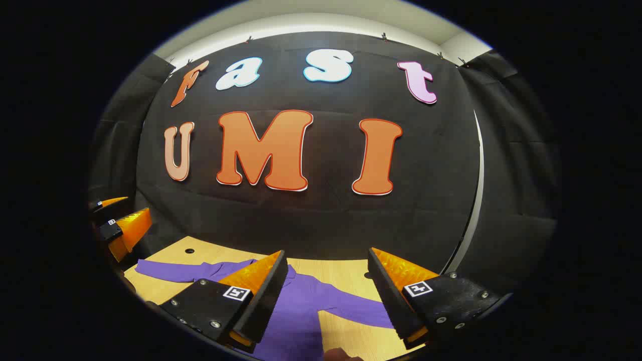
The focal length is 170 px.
**Which one is farther, camera-wise: the purple garment seen at (301,306) or point (368,139)?**
Point (368,139).

**What's the range from the camera to the wooden table seen at (345,276)? Roughly is fine.**
Approx. 545 mm.

**Range to point (324,236)? Roughly is fine.**
Approx. 615 mm.

**Is point (282,230) nearer the camera than point (375,126), or is it the reverse?**
Point (375,126).

**Work out how far point (452,189) is from the camera's viewpoint. Roughly is fine.**
Approx. 552 mm.

